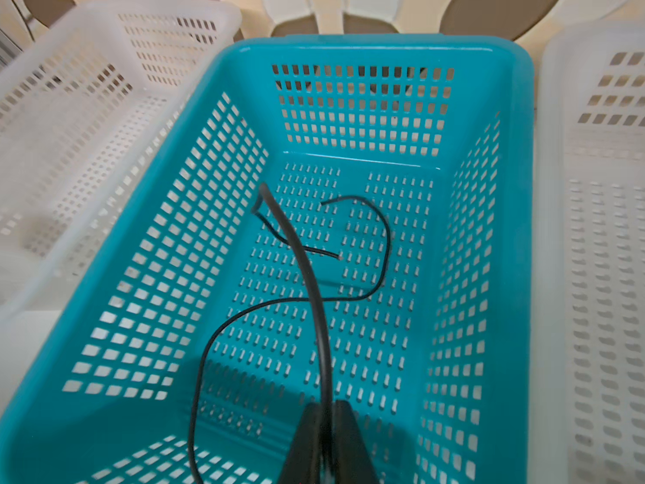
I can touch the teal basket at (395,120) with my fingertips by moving 6.8 cm right, 7.0 cm up and 24.8 cm forward.
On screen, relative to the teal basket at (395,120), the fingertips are lower.
